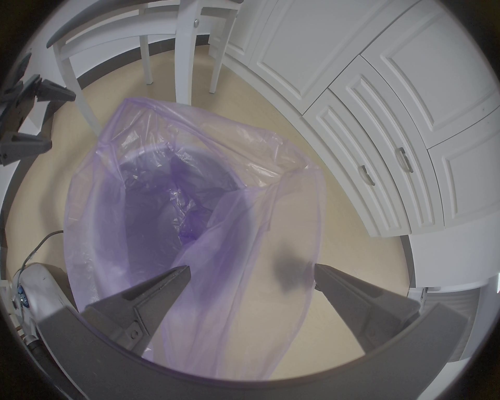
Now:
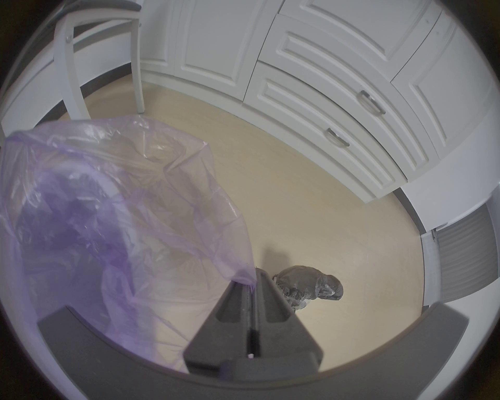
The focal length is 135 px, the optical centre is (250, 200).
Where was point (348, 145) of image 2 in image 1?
[373, 185]
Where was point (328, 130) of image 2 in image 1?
[362, 166]
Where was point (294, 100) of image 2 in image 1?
[344, 132]
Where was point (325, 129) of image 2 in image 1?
[361, 164]
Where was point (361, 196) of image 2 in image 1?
[368, 229]
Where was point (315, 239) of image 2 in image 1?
[318, 247]
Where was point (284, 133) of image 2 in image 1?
[326, 154]
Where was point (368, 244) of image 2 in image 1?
[358, 270]
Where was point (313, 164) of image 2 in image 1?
[339, 188]
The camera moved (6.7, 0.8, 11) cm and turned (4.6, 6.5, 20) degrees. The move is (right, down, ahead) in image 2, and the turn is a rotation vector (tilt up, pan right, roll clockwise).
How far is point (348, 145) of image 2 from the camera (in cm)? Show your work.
In image 1: (373, 185)
Lens distortion: too large to triangulate
Depth ≈ 43.2 cm
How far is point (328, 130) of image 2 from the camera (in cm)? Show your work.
In image 1: (362, 166)
Lens distortion: too large to triangulate
Depth ≈ 43.2 cm
